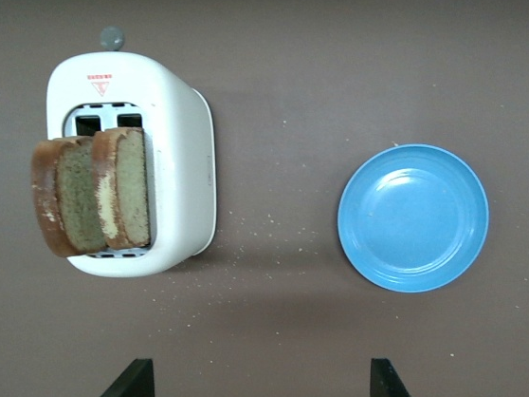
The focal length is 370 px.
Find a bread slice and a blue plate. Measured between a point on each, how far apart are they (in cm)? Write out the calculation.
Bread slice: at (118, 152), depth ≈ 28.9 cm
Blue plate: at (412, 209), depth ≈ 50.3 cm
Gap across the image ≈ 30.8 cm
Depth gap = 50.3 − 28.9 = 21.4 cm
Straight-line distance = √(gap across the image² + depth gap²) = √(30.8² + 21.4²) = 37.5 cm
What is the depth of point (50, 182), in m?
0.283
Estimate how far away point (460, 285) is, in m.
0.520
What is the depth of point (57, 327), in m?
0.548
